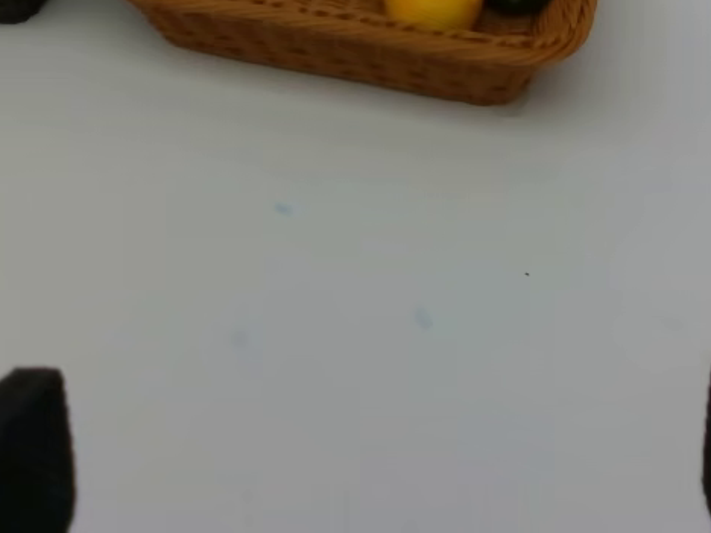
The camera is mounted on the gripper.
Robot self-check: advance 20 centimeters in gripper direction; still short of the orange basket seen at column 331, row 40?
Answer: Yes
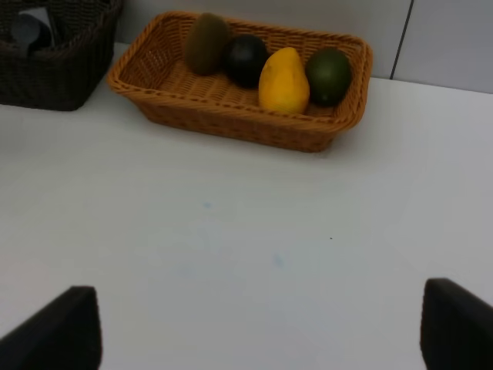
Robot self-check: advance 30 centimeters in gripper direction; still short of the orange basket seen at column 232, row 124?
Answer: Yes
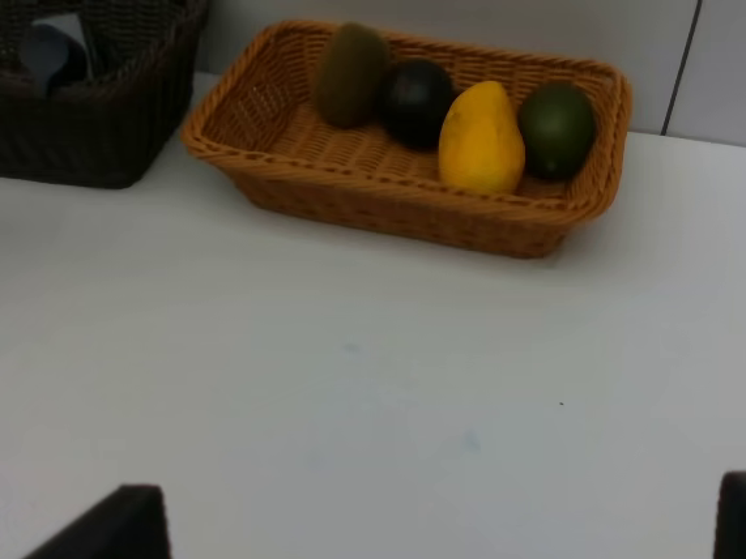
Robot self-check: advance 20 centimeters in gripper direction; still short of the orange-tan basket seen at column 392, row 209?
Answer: Yes
